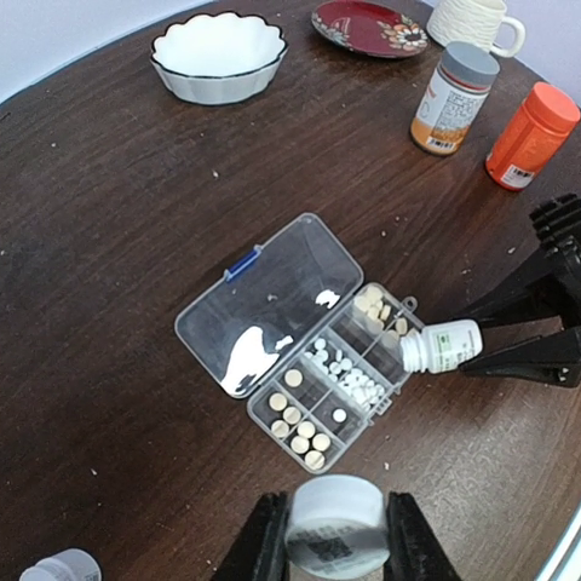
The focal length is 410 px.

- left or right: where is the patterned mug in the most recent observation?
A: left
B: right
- B
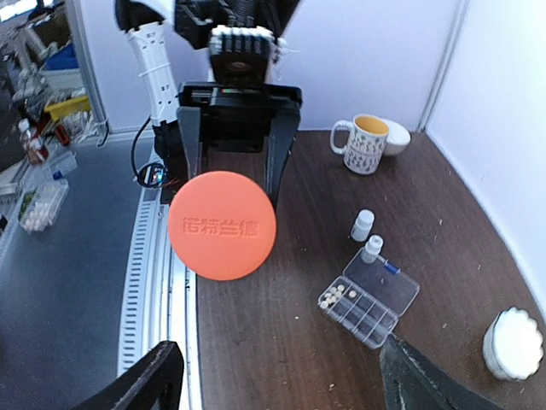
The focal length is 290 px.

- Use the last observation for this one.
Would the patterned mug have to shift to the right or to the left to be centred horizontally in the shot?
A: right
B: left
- B
